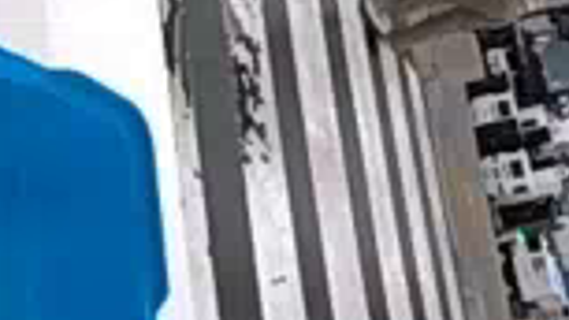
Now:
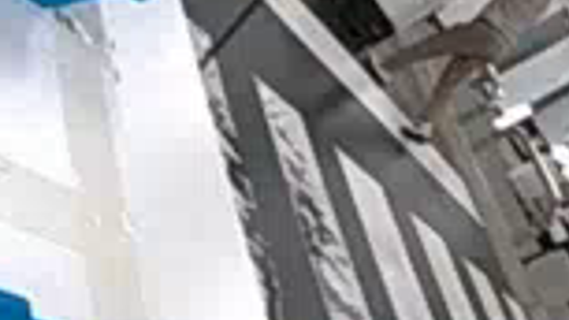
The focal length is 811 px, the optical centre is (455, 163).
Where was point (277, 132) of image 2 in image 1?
out of view
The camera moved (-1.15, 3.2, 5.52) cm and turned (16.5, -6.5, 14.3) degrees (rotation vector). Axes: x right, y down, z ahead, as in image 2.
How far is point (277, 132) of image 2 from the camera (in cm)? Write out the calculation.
In image 1: out of view, so can't triangulate
Depth by eye ≈ 343.3 cm
